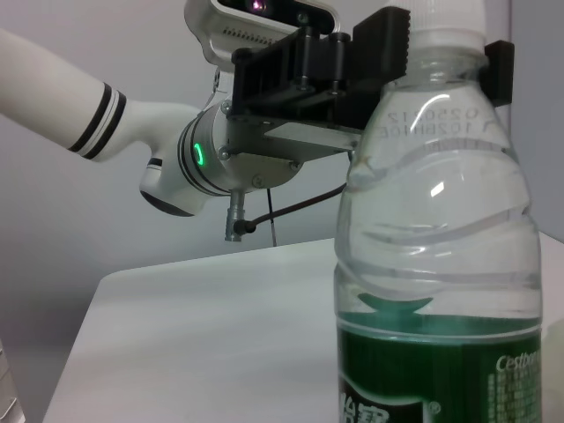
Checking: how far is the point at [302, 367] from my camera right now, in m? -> It's about 0.479 m away.
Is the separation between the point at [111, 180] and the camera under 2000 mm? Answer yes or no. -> yes
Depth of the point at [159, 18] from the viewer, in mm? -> About 705 mm.
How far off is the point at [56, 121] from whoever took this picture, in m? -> About 0.297 m from the camera.
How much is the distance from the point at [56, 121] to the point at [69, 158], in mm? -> It's about 437 mm.
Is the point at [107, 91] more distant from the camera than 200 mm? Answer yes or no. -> yes
